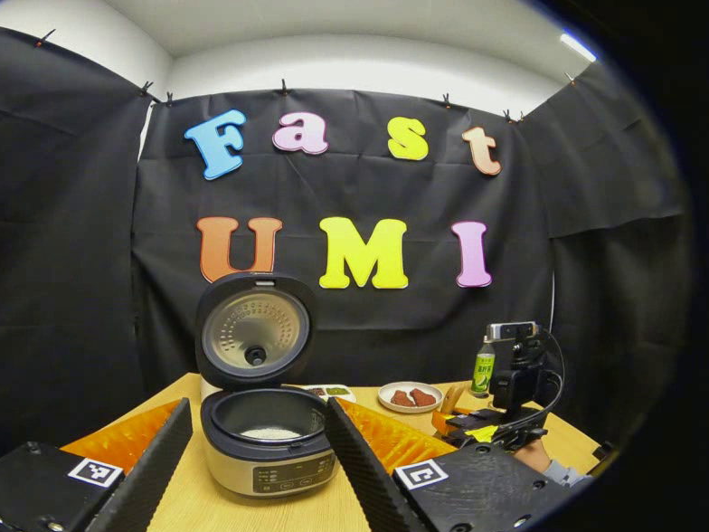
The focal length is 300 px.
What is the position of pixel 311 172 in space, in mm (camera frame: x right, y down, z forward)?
(-153, -427, 1095)

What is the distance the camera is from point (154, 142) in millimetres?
912

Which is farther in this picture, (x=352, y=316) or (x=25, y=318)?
(x=352, y=316)

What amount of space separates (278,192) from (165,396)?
0.915 meters

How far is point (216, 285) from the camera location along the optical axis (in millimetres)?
408

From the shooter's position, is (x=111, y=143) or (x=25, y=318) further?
(x=111, y=143)

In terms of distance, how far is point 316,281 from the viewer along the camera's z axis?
1073 mm

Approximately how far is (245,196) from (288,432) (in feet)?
3.085

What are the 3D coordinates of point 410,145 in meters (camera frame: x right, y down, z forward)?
(0.280, -0.593, 1.165)

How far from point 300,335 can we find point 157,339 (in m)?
0.734

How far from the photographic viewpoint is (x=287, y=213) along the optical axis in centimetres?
107.3

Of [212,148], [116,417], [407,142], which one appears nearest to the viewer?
[116,417]

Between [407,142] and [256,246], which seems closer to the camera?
[256,246]

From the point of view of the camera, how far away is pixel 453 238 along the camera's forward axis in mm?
1163

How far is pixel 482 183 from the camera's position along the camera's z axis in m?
1.192

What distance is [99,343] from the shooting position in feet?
2.134

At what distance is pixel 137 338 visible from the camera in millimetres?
834

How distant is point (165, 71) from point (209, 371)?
219.5 centimetres

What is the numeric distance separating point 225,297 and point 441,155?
1175 mm

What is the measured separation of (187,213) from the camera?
953mm

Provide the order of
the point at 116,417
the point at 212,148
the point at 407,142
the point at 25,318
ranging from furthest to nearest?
the point at 407,142 > the point at 212,148 > the point at 116,417 > the point at 25,318

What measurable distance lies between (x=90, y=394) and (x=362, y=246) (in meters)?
1.185

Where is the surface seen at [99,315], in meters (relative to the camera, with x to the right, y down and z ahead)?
(-0.834, 0.186, 0.665)
